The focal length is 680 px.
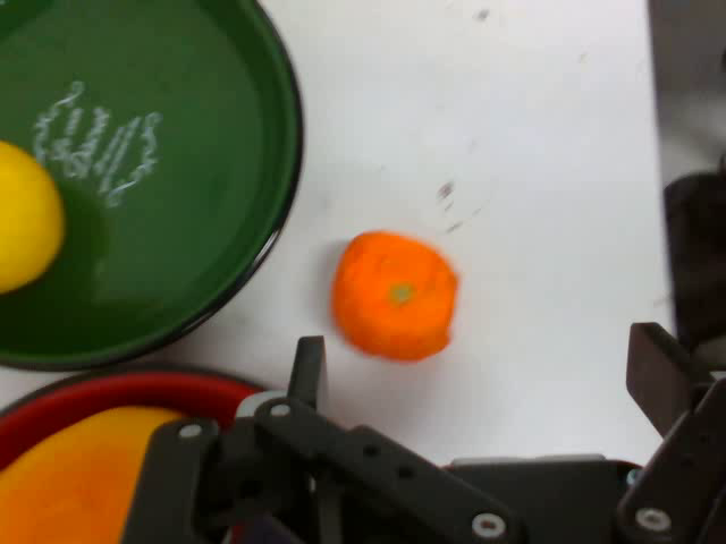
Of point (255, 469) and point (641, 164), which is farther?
point (641, 164)

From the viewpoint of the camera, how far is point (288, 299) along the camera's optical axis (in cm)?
33.4

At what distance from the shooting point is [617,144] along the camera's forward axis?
0.351 meters

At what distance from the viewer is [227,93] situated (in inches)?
13.10

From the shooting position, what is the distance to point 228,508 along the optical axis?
13.1 cm

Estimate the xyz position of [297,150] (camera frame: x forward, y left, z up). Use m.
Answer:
(0.313, 0.030, 0.055)

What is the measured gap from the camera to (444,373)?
328mm

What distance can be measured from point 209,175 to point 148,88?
0.178ft

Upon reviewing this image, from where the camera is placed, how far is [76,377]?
0.296 meters

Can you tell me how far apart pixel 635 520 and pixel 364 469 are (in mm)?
40

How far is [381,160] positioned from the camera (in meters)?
0.349

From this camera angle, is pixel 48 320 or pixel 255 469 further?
pixel 48 320

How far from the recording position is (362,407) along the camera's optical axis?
32.5cm

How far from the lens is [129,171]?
32.8 cm

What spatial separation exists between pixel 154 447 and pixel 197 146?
22.7 cm

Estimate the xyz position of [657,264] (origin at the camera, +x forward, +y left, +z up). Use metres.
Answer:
(0.339, -0.144, 0.003)

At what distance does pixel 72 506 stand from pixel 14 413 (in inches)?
2.08

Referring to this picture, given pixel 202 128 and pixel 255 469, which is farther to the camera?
pixel 202 128

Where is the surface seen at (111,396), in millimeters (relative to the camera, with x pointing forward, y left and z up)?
(292, 106, -53)

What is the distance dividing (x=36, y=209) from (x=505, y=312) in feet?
0.695

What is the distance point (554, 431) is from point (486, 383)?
38mm
